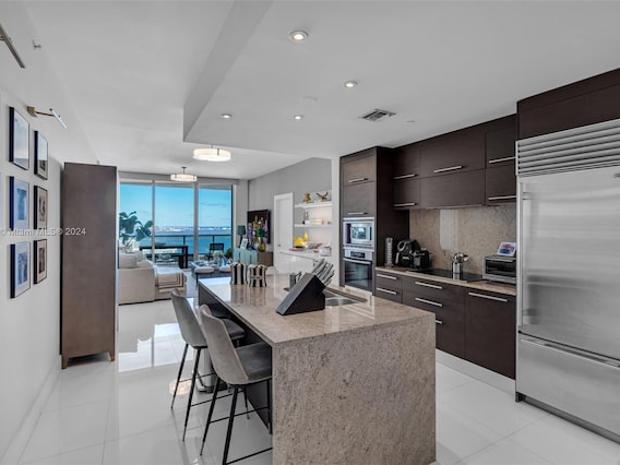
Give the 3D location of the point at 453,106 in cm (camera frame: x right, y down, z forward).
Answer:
(119, -105, 295)

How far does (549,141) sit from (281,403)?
2590 millimetres

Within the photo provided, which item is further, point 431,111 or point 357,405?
point 431,111

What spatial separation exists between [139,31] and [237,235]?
8.13 metres

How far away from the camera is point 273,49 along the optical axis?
6.34ft

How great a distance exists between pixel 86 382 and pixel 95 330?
1.86 ft

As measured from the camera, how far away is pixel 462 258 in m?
3.80

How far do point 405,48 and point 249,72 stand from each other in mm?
947

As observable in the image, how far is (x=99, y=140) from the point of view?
210 inches

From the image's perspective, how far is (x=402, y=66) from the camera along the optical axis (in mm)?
2198

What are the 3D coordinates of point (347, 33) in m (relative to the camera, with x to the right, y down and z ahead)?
(0.19, -1.03, 1.81)

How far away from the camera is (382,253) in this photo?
4413mm

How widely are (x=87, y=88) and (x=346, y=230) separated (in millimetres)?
3371

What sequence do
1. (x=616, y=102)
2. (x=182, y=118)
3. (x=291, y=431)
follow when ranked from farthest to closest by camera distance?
(x=182, y=118), (x=616, y=102), (x=291, y=431)

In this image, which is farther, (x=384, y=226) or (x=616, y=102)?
(x=384, y=226)

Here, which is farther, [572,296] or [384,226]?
[384,226]

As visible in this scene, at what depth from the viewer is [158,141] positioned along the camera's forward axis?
5.47m

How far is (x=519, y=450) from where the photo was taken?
225 cm

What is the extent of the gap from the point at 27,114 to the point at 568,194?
12.0 ft

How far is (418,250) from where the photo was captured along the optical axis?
169 inches

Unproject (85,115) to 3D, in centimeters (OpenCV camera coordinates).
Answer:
(-268, -140, 405)

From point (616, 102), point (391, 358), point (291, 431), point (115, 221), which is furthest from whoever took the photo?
point (115, 221)

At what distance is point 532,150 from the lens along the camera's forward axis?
2.74m
